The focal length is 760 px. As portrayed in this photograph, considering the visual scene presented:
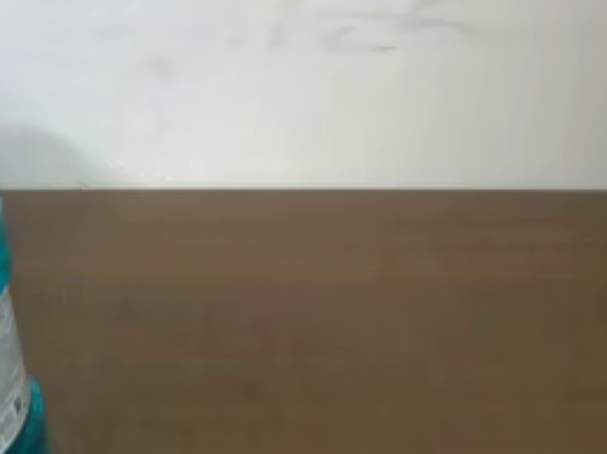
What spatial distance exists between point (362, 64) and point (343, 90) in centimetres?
2.5

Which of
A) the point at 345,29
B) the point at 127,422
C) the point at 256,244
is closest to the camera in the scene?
the point at 127,422

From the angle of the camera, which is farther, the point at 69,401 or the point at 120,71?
the point at 120,71

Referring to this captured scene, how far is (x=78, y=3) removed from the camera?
1.892ft

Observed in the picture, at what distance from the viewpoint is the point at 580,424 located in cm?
36.7

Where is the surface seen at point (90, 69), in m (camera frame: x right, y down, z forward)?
(-0.164, -0.121, 0.598)

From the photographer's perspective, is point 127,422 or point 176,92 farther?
point 176,92

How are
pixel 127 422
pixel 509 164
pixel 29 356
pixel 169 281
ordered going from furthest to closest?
1. pixel 509 164
2. pixel 169 281
3. pixel 29 356
4. pixel 127 422

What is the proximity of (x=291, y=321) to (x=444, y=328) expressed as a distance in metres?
0.090

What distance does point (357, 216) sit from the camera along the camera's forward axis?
589mm

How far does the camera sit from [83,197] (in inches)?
24.36

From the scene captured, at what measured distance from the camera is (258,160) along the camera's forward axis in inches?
24.87

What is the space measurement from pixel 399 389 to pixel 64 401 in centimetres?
17.2

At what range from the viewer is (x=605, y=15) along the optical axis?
23.00 inches

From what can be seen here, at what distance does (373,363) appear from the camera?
41.4 cm

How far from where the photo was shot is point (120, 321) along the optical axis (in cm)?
45.1

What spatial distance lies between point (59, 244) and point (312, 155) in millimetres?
213

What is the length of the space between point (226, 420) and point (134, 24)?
338 mm

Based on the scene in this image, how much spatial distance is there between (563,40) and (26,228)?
0.432m

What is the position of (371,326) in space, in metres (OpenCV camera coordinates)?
(0.040, 0.059, 0.449)

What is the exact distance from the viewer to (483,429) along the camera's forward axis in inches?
14.36

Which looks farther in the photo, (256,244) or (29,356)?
(256,244)

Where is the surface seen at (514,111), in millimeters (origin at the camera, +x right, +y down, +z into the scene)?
(170, -93, 617)
